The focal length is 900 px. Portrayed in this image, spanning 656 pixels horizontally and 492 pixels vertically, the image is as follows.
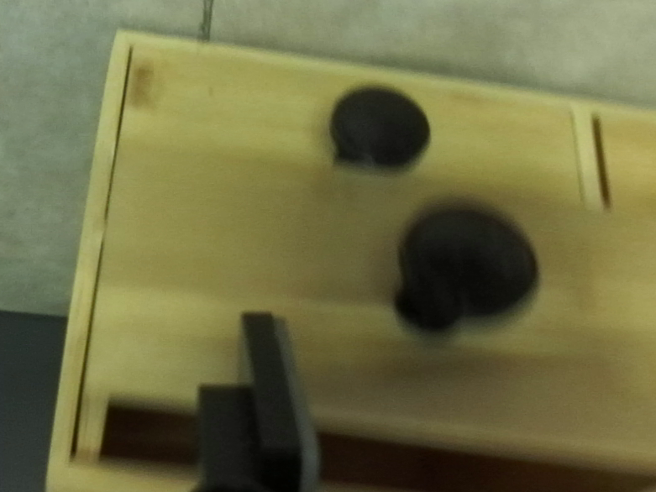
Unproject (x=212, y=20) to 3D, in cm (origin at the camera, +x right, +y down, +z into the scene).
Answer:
(-4.0, -7.6, 30.7)

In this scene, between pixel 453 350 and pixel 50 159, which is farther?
pixel 50 159

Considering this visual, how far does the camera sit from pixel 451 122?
12.19 inches

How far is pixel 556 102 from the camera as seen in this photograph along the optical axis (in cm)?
33.2

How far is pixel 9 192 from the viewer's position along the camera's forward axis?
1.309ft

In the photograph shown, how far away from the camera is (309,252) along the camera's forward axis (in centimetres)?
22.7

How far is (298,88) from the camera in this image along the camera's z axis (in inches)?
11.57

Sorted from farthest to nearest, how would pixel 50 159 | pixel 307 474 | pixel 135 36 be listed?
pixel 50 159
pixel 135 36
pixel 307 474

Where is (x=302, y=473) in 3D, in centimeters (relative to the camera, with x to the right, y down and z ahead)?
(-0.3, 2.8, 11.2)

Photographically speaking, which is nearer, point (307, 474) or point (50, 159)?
point (307, 474)

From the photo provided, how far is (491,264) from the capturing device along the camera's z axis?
0.22m

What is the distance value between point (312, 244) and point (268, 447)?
0.12 metres

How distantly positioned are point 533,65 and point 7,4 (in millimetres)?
181

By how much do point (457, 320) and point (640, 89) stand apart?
0.528ft

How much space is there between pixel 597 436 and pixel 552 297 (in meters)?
0.04

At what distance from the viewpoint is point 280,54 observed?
322mm

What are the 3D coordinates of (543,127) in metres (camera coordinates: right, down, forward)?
(0.070, -0.039, 0.323)

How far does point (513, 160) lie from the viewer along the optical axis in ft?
1.02

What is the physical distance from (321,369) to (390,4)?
0.14 m

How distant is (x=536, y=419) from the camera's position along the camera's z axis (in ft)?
0.71

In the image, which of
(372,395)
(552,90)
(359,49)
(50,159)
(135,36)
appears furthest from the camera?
(50,159)

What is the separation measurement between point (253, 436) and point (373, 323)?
102 millimetres

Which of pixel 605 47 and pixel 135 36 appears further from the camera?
pixel 605 47
